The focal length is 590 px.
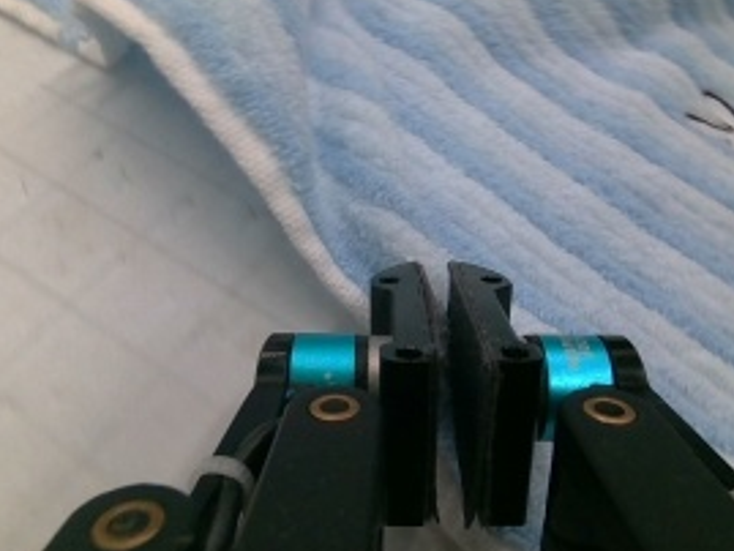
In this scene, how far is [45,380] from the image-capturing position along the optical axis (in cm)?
10.7

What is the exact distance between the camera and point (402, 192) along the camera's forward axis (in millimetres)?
134

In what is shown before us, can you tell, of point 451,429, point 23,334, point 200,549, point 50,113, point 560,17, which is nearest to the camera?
point 200,549

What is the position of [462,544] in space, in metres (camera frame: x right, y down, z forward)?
(0.014, 0.040, 0.088)

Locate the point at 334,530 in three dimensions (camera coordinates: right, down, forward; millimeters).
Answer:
(-3, 22, 51)

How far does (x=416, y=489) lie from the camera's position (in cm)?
7.7

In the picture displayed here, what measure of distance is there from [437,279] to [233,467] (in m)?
0.054

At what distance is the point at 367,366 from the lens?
8.0 centimetres

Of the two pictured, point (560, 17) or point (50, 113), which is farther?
point (560, 17)

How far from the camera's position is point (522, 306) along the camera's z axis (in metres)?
0.108

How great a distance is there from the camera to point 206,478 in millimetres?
64

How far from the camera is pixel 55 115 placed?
5.58 inches

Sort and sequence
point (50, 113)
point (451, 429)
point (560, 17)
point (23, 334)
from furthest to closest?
point (560, 17), point (50, 113), point (23, 334), point (451, 429)

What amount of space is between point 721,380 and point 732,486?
4.8 centimetres

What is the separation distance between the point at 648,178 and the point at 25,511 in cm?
14.7

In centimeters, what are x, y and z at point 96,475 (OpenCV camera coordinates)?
(-4.5, 3.4, 9.9)

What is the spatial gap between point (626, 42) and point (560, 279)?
0.320ft

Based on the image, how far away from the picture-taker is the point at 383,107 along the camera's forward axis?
14.8 cm

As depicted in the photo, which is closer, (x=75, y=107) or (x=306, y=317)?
(x=306, y=317)

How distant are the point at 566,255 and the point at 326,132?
0.203ft

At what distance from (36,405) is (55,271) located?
0.028 meters

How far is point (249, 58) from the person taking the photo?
11.4 cm

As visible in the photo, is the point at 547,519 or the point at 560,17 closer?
the point at 547,519
